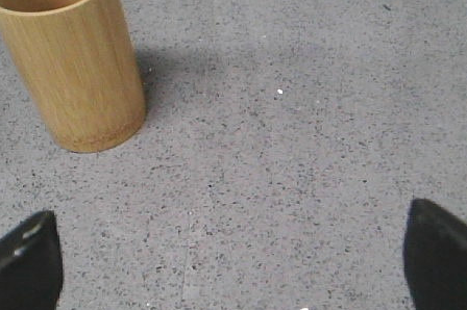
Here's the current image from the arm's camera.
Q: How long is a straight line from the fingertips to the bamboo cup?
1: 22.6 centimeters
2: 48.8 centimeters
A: 1
